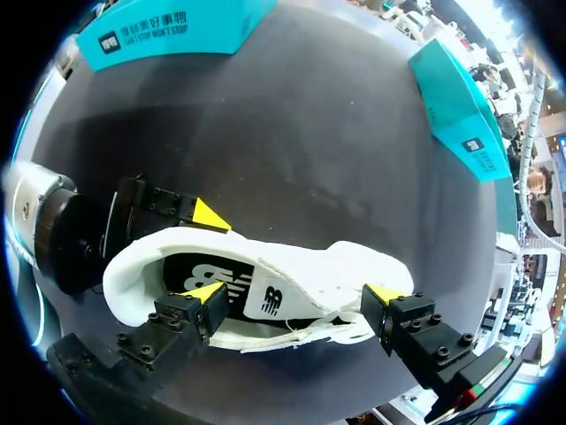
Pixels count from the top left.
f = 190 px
Range to the black insole near (195, 269)? 13.0 cm
Range to the shoe near (302, 266)? 10.2 cm
Range to the surface at (351, 197)? 22.6 cm
Range to the surface at (269, 73)? 20.5 cm
